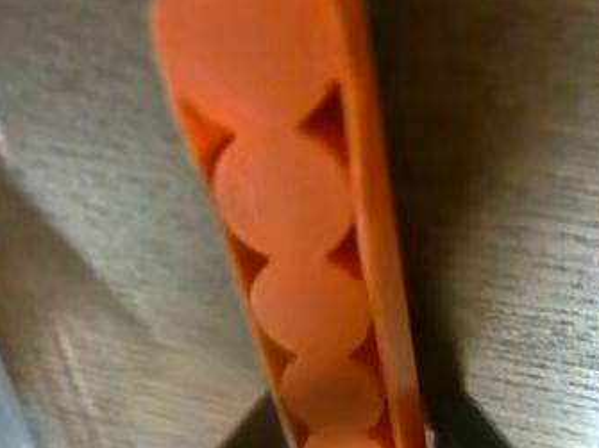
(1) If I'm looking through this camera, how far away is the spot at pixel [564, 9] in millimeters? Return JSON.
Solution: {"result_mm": 63}
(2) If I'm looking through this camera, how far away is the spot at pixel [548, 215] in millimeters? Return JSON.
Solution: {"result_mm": 75}
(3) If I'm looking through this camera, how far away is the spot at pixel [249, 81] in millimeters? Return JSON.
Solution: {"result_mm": 63}
